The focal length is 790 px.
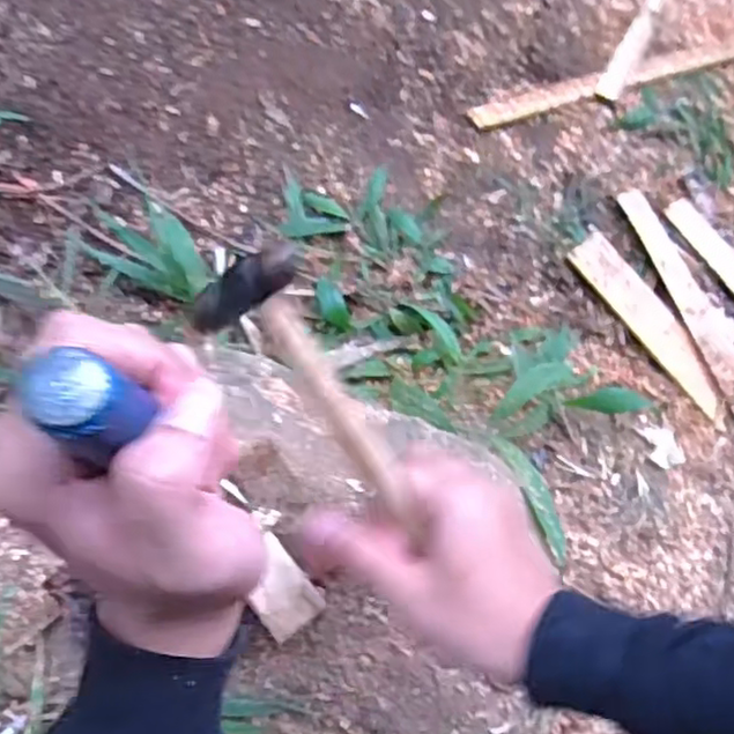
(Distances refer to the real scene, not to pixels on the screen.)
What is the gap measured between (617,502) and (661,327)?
8.11 inches

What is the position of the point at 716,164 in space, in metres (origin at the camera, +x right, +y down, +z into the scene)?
(0.385, -0.219, 0.860)

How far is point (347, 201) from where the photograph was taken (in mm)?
793

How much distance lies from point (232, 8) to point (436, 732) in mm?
749

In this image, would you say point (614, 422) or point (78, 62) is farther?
point (78, 62)

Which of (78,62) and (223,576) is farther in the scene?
(78,62)

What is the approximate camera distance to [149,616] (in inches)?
10.37

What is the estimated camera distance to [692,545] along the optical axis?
25.57 inches

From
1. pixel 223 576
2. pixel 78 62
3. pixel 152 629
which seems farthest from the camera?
pixel 78 62

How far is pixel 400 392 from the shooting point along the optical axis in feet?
2.252

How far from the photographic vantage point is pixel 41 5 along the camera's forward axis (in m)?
0.871

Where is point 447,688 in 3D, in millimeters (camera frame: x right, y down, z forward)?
(50, 202, 468)

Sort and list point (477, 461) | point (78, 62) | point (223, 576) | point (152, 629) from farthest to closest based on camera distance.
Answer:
1. point (78, 62)
2. point (477, 461)
3. point (152, 629)
4. point (223, 576)

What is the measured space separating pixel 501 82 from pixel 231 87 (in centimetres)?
29.1

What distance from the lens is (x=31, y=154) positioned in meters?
0.761

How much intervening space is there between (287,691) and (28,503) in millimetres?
282

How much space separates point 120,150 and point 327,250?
19.7 cm

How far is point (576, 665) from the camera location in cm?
30.2

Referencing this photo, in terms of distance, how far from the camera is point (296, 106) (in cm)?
82.8

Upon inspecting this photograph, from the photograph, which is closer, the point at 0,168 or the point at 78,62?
the point at 0,168

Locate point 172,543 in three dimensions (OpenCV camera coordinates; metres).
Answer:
(-0.051, 0.049, 0.217)

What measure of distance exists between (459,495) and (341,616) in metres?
0.165

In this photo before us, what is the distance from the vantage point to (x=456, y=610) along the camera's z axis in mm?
326
